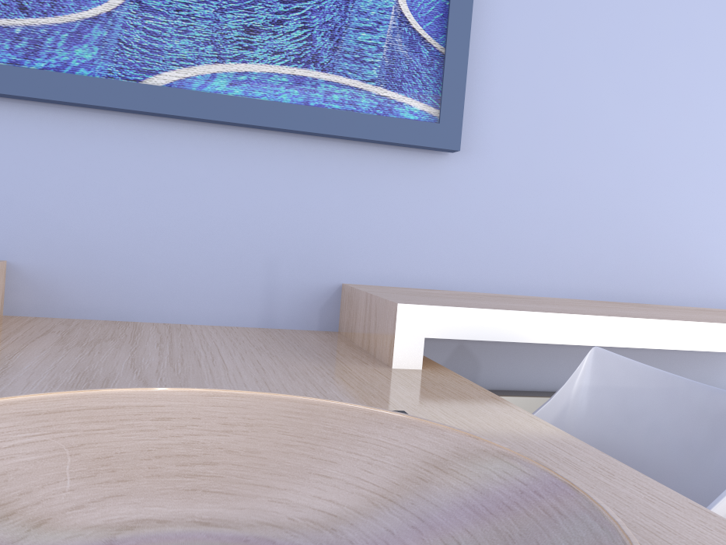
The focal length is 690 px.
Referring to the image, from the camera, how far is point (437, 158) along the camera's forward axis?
1.77m

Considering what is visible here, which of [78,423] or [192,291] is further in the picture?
[192,291]

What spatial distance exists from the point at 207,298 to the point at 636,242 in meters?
1.18

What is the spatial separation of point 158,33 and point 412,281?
84cm

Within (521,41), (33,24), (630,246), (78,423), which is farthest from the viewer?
(630,246)

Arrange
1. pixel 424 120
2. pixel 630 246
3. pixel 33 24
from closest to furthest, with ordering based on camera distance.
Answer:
pixel 33 24, pixel 424 120, pixel 630 246

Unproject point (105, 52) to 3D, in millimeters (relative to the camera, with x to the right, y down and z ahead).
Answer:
(-558, -476, 1487)

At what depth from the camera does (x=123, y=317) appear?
1.60 m

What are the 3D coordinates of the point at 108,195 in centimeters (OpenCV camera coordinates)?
(-58, -18, 157)

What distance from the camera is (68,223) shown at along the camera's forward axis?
1.56 metres

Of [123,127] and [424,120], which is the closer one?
[123,127]

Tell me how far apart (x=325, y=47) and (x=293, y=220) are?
0.42 meters

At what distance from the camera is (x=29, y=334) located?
52.0 inches

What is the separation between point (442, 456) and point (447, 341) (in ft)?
4.17

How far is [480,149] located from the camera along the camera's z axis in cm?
180

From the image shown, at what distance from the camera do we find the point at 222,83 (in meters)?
1.55

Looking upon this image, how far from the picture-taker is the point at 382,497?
1.70 ft

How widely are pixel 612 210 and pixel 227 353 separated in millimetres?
1169

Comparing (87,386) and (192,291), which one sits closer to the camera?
(87,386)

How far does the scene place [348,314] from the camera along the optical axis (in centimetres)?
164

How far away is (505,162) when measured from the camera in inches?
71.5

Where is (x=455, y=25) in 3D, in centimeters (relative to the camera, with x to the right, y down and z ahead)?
(23, -61, 168)

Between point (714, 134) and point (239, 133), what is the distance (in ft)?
4.44
